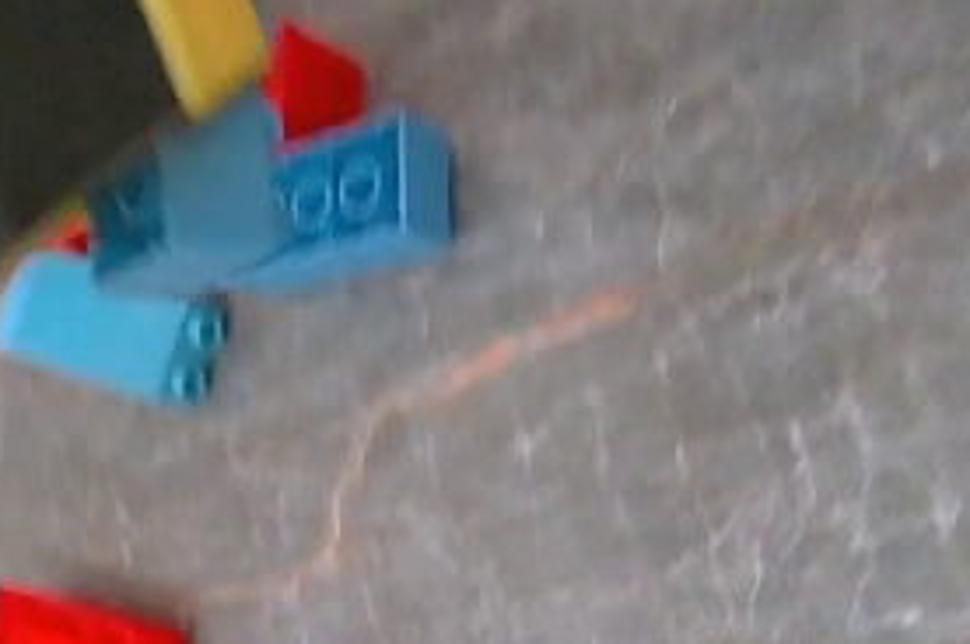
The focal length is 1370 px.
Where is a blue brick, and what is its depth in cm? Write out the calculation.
Pixel: (148, 348)
Edges: (6, 295), (212, 362)
Size in pixels = sqrt((212 - 6)^2 + (362 - 295)^2) = 217 px
Real size: about 5.9 cm
Distance = focal length * real size / size in pixels = 1370 * 5.9 / 217 = 37.2 cm
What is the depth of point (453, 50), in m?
0.362
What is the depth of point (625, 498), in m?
0.314
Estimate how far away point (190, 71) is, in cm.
19.6
